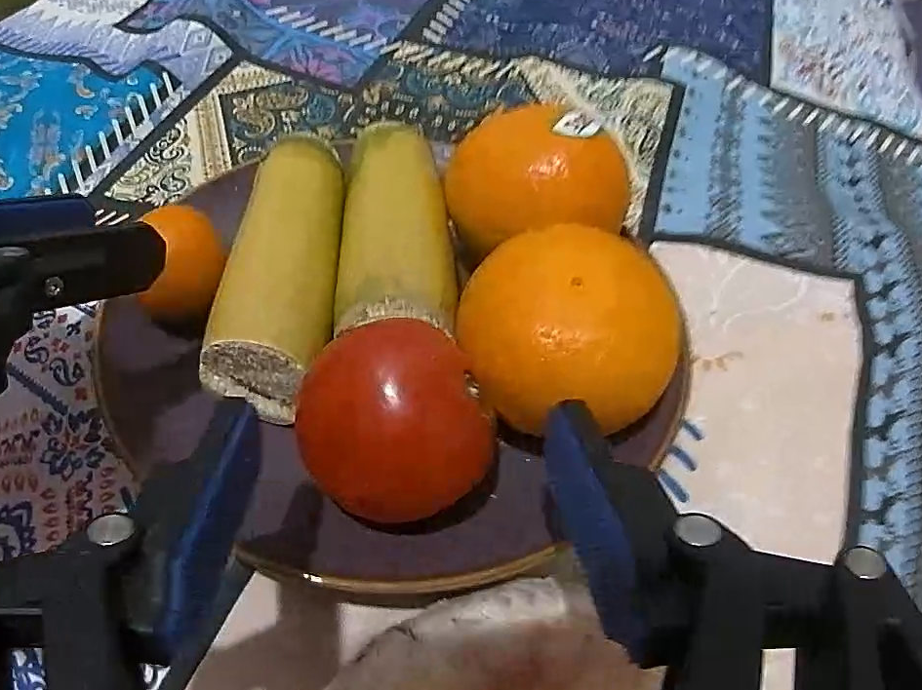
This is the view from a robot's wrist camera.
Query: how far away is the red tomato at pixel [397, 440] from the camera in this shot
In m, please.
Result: 0.126
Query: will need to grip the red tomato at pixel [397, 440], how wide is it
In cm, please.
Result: 4.4
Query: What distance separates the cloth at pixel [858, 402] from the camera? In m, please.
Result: 0.159
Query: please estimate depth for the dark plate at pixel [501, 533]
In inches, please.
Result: 5.4
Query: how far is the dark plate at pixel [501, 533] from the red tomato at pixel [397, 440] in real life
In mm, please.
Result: 40
